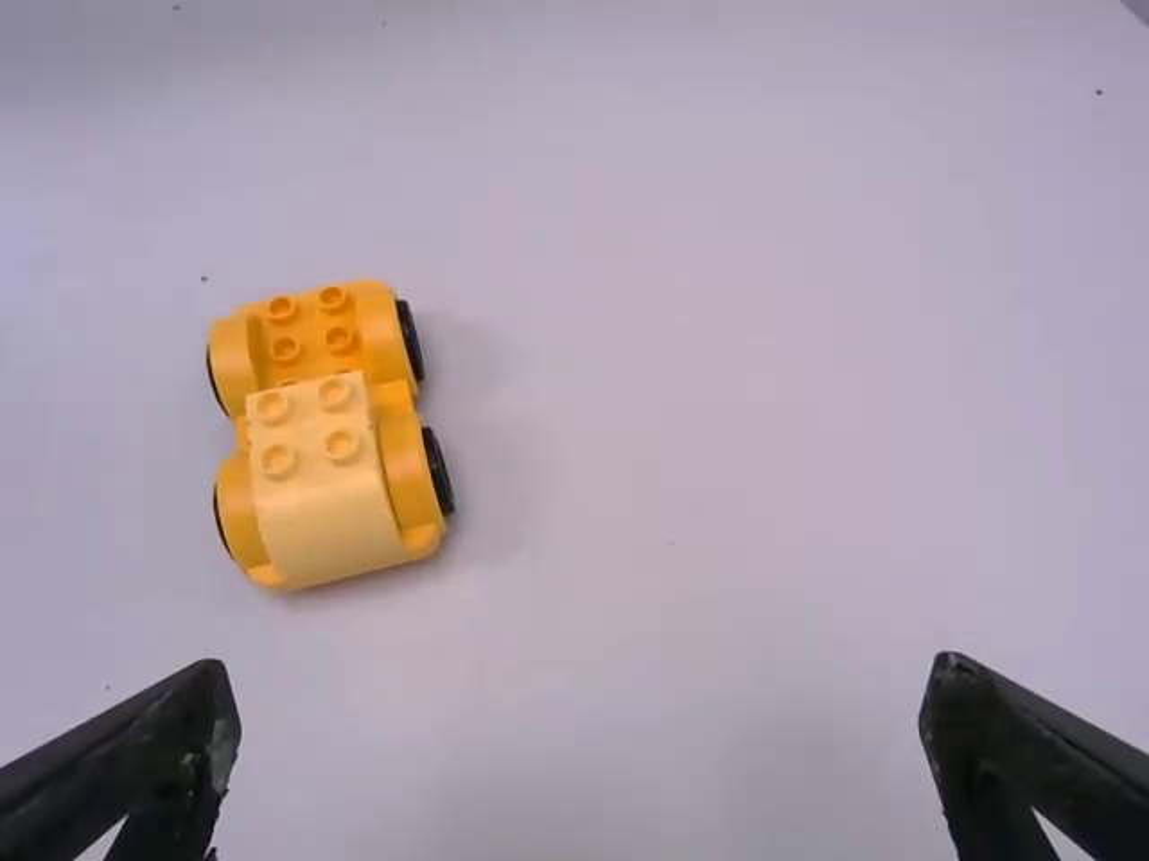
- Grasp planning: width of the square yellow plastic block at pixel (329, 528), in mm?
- Roughly 32mm.
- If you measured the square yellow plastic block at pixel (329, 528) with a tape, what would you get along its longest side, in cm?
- Roughly 5.3cm.
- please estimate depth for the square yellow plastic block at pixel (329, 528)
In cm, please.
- Roughly 17.8cm.
